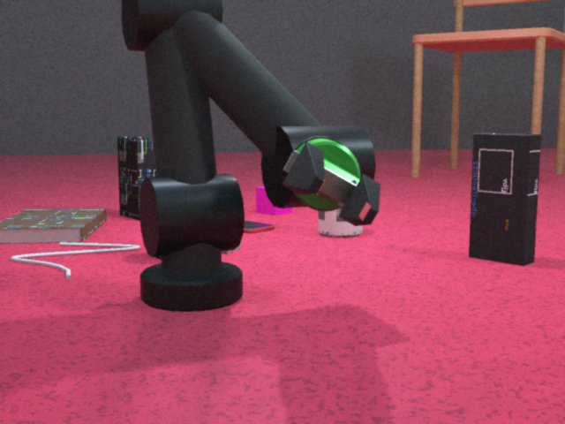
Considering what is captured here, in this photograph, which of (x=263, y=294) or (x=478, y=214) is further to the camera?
(x=478, y=214)

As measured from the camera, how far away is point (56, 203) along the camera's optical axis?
66.39 inches

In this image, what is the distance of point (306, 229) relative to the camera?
1.335 meters

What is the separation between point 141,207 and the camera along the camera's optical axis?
84.6 centimetres

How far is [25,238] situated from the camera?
119.5 cm

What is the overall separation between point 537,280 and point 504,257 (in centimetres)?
10.6

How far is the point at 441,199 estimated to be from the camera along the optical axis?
177.2 cm

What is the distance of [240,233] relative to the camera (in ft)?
2.696

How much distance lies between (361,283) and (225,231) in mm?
216

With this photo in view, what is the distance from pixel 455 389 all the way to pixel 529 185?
514 mm

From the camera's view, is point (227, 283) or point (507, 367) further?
point (227, 283)

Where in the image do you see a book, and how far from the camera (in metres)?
(51, 225), 1.217 metres

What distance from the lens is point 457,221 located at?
1429mm

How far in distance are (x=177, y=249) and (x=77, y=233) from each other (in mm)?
457

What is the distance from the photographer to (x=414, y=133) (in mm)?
2307

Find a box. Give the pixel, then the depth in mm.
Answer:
(504, 197), 1033 mm

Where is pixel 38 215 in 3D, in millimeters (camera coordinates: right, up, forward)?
(-464, -6, 1336)

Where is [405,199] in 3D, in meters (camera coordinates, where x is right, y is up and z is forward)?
(0.310, 0.032, 1.772)
